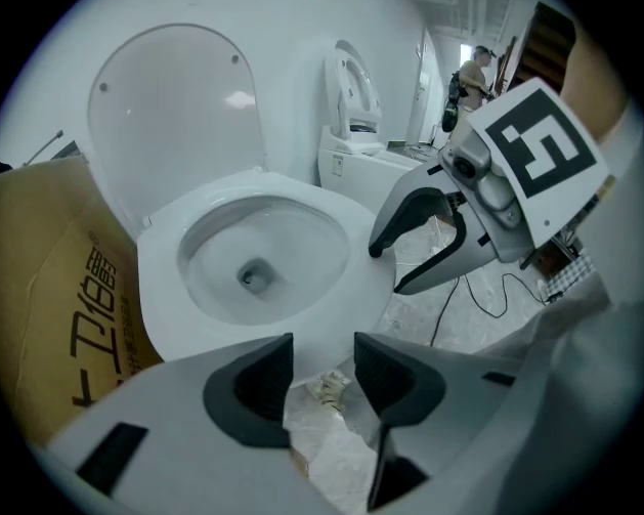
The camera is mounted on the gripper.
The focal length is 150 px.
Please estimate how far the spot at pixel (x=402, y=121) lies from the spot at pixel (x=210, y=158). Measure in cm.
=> roughly 231.7 cm
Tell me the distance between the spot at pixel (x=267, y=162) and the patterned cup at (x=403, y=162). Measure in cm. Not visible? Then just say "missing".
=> missing
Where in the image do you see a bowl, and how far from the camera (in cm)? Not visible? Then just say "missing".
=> (x=239, y=251), 39.1 cm
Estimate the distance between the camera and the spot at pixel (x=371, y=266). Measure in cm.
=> roughly 17.0 cm
